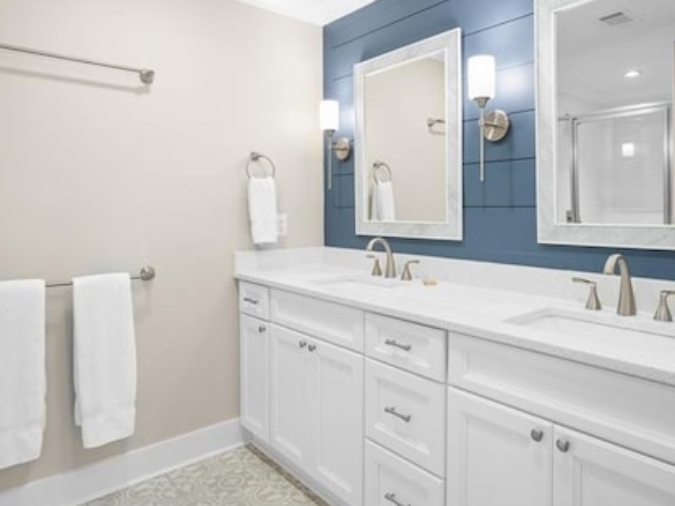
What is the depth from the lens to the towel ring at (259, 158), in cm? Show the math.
Opposite edges: (245, 168), (276, 168)
Real span parallel to the image plane ≈ 16.8 cm
Apparent span = 276 - 245 = 31 px
Focal length ≈ 480 px
Depth = focal length × real span / apparent span = 480 × 16.8 / 31 = 260.1 cm
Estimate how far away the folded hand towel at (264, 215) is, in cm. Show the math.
Opposite edges: (260, 177), (266, 244)
Real span parallel to the image plane ≈ 36.9 cm
Apparent span = √((266 - 260)² + (244 - 177)²) = 67 px
Depth = focal length × real span / apparent span = 480 × 36.9 / 67 = 264.4 cm
